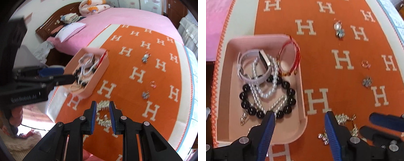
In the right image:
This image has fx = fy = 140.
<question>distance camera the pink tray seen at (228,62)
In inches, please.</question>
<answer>8.5 in</answer>
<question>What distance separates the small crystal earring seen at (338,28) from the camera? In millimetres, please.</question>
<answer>321 mm</answer>
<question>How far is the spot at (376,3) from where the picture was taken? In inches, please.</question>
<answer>17.1 in</answer>
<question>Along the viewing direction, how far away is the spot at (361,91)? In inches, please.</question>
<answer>10.7 in</answer>
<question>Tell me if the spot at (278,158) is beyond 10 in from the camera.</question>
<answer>no</answer>
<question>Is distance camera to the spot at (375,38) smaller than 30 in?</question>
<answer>yes</answer>
